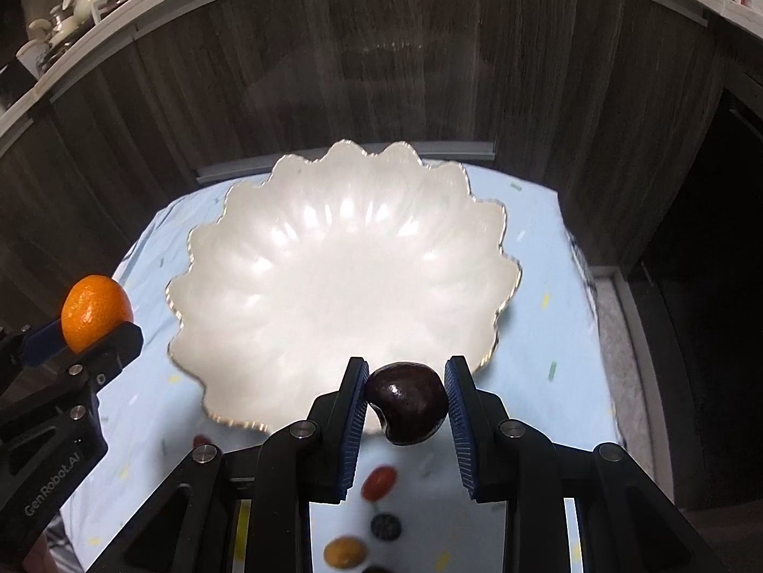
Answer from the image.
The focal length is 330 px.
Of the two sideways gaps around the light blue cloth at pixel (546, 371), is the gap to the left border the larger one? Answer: Yes
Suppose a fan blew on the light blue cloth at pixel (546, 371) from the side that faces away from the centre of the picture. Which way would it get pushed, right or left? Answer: Left
